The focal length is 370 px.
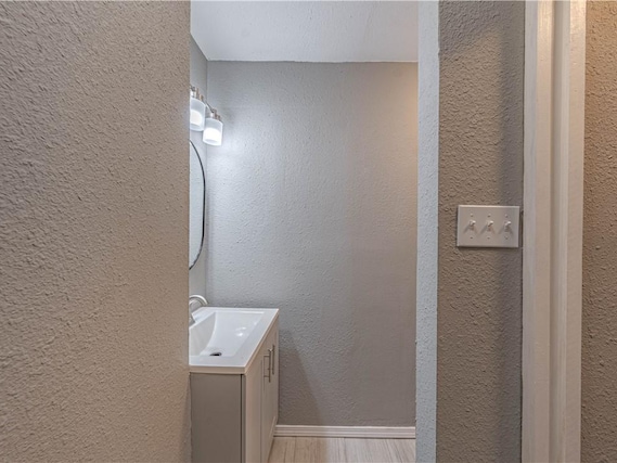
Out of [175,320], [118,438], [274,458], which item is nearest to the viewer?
[118,438]

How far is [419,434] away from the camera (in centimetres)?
111

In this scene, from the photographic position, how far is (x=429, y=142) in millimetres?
1038

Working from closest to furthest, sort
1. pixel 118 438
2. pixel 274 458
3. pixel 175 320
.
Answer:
pixel 118 438, pixel 175 320, pixel 274 458

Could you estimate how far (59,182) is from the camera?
646 millimetres

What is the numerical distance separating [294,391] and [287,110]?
6.14ft

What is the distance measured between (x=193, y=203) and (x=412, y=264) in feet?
4.78

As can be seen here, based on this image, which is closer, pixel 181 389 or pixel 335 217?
pixel 181 389

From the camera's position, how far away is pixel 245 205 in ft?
8.03

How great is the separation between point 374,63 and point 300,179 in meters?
0.92

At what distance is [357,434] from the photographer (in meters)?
2.39

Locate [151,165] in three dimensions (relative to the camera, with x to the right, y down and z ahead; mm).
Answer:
(-416, -176, 985)

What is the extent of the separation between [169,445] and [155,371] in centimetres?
27

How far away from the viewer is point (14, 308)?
0.56 metres

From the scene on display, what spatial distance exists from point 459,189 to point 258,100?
182 centimetres

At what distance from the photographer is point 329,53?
2352 millimetres

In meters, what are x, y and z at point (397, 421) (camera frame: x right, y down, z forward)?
(0.59, 1.26, 2.41)

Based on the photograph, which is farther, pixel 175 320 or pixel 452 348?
pixel 175 320

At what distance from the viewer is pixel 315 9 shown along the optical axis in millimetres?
1932

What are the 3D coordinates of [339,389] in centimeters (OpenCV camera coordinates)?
(21, 105, 242)

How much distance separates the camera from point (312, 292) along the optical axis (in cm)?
244

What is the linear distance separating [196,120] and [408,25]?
1.30 m

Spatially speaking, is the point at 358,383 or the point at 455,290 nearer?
the point at 455,290
